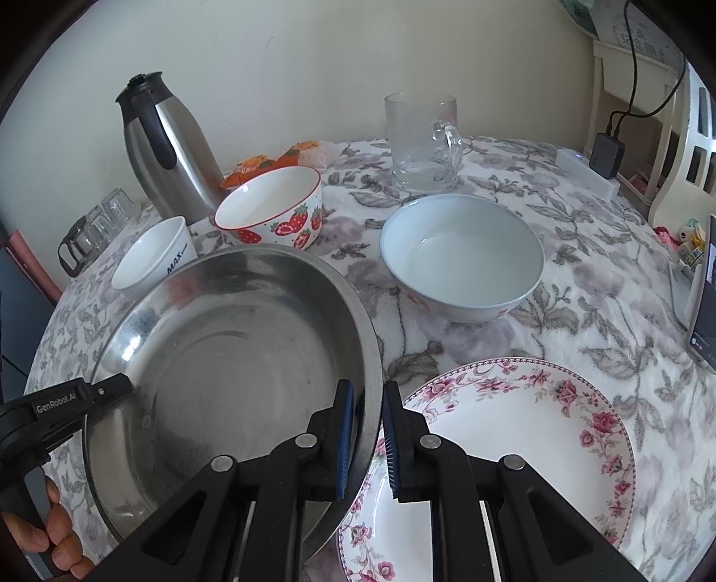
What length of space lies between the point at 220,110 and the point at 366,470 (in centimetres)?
63.2

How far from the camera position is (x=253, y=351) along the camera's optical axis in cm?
17.8

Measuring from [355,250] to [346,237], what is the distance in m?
0.02

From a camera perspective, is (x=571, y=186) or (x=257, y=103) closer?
(x=571, y=186)

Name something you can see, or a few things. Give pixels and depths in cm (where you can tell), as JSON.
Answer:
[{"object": "strawberry bowl", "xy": [268, 206], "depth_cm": 29.3}, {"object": "phone", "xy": [704, 291]}, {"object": "rose-patterned plate", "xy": [514, 425], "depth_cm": 14.6}, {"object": "steel thermos", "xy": [165, 148], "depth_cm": 22.4}, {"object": "small white bowl", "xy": [151, 255], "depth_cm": 28.2}, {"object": "wide steel basin", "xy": [223, 358], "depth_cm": 17.8}]

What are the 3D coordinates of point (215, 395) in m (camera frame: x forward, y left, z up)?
(0.164, 0.101, -0.054)

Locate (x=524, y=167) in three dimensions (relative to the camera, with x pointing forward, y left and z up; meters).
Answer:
(0.321, -0.245, 0.226)

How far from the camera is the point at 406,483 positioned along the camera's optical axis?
6.5 cm

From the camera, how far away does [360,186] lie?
0.32 metres

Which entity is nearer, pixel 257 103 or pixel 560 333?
pixel 560 333

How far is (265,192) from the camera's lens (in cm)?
28.2

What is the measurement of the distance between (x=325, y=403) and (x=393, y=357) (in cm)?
6.2

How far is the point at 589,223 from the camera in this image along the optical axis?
0.24 metres

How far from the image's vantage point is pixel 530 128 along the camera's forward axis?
0.40 metres

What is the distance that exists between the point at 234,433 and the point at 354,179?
0.32 m

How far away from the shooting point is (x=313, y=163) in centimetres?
34.7

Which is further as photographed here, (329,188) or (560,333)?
(329,188)

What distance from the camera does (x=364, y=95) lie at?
1.280ft
